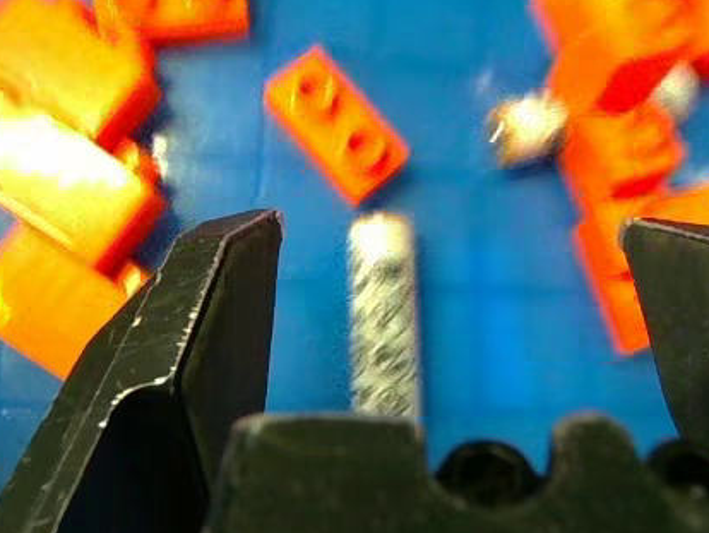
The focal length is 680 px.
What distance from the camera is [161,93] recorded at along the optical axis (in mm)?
145

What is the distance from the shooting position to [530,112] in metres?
0.14

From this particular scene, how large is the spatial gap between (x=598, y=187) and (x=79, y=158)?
0.337ft

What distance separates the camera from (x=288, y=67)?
0.15 m

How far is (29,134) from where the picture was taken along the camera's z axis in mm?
126

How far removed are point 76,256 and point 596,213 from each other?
0.340ft

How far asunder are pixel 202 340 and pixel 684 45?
0.11 meters

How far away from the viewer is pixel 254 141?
0.15 m

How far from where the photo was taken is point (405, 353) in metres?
0.13

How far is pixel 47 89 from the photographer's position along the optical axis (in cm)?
12.8

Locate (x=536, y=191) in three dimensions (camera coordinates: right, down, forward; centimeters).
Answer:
(4.2, -1.8, 15.4)

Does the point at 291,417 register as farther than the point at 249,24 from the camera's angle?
No

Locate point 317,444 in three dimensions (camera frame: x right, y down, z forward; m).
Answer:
(-0.003, 0.015, 0.059)

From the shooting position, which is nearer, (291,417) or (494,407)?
(291,417)

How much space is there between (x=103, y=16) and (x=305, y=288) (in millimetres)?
69

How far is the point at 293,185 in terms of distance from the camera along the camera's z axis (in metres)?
0.14

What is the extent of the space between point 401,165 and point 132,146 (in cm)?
5.4

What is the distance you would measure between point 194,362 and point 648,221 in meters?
0.07

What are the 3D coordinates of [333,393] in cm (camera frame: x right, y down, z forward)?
(-0.4, 2.6, 14.0)

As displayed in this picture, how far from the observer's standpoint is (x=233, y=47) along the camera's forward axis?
0.15 meters

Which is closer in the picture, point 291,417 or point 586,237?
point 291,417
